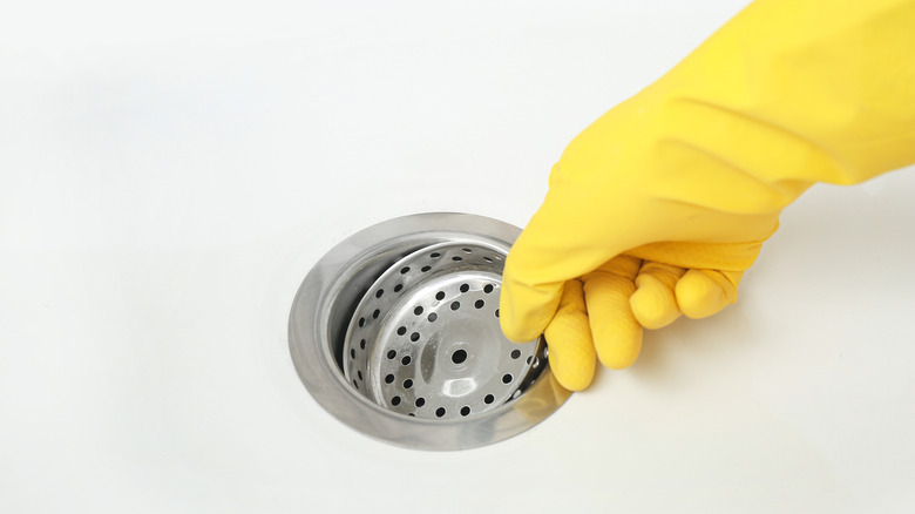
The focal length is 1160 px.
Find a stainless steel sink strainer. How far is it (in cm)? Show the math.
Pixel: (419, 336)
Endpoints: (318, 263), (539, 420)
Size in pixels = sqrt((539 - 318)^2 + (420 - 263)^2) = 271 px
Actual size ≈ 10.5 cm
Distance = focal length * actual size / size in pixels = 1160 * 10.5 / 271 = 44.9 cm
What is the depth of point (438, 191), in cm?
45.8
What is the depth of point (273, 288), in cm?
43.2
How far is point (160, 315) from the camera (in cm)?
41.8
